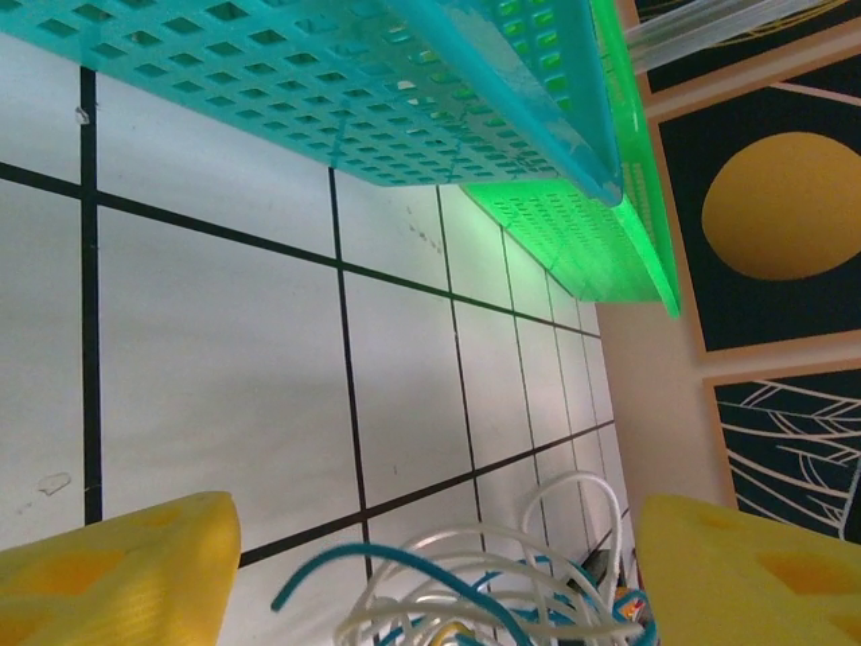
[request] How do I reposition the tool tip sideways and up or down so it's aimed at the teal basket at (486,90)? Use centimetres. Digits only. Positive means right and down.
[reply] (+0.9, -6.8)
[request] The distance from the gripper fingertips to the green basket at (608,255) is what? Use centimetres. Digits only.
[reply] 34.3
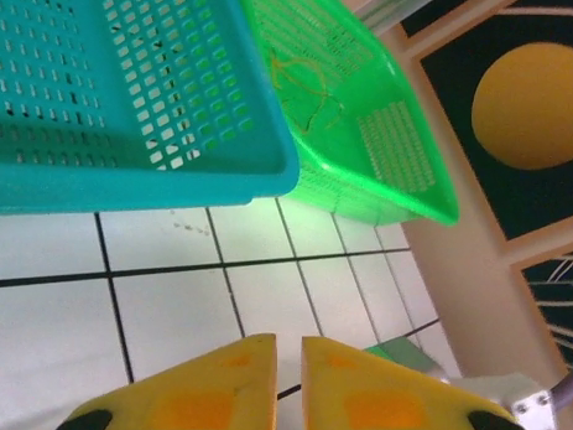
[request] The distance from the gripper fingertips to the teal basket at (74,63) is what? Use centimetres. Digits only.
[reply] 30.0
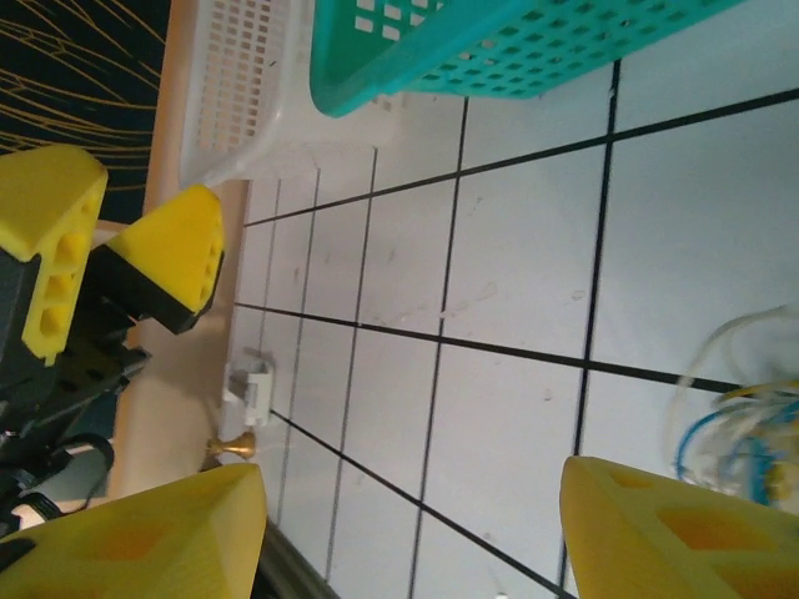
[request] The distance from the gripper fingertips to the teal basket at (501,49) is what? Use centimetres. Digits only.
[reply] 16.3
